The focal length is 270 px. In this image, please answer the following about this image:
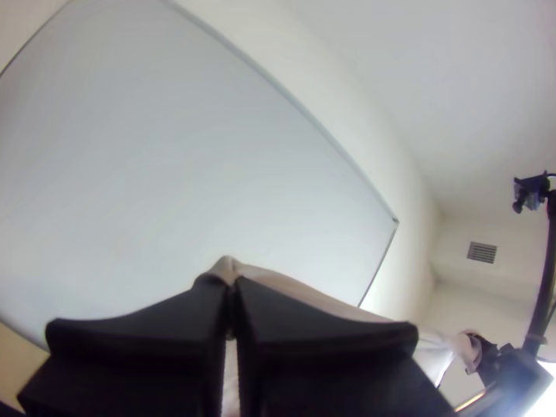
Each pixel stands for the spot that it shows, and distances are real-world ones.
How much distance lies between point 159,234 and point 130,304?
0.833 feet

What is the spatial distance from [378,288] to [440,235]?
2.584 feet

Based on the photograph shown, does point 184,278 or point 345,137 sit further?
point 345,137

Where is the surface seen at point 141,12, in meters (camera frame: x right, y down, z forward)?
(-0.456, -0.731, 0.684)

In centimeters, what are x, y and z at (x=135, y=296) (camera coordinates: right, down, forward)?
(-44.2, 28.4, 72.2)

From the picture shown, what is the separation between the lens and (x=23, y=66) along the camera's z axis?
480 mm

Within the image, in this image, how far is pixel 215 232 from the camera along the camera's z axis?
85.0cm

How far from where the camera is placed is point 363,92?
1196 mm

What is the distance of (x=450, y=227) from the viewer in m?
1.676

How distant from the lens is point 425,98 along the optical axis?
101.4 centimetres

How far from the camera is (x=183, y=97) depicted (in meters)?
0.785

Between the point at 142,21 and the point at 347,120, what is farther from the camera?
the point at 347,120

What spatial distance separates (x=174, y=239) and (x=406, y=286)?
1409 mm

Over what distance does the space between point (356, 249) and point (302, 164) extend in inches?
18.92

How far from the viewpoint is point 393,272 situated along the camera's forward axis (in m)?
1.394

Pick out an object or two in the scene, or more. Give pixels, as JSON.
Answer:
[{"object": "shirt", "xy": [227, 269]}]

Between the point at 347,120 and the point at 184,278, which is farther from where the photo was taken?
the point at 347,120

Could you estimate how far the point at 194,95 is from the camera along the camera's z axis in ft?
2.635
